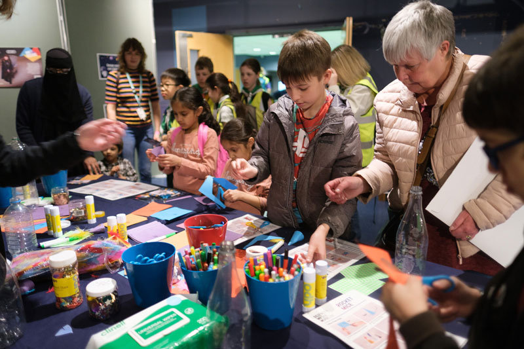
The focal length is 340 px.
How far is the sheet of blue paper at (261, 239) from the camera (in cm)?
152.8
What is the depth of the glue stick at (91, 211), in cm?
181.9
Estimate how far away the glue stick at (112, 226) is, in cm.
158.9
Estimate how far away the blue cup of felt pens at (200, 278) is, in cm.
101.5
